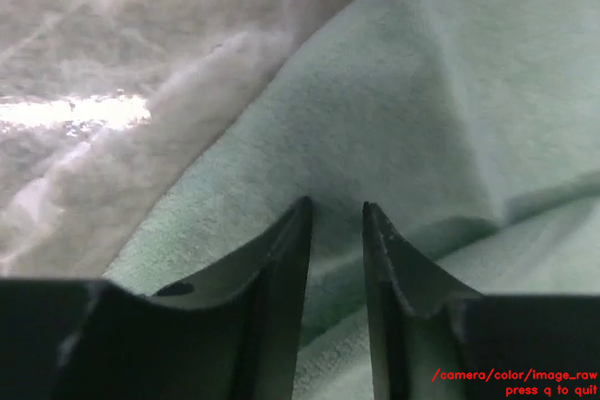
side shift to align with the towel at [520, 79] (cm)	right by 6
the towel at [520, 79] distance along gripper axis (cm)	4
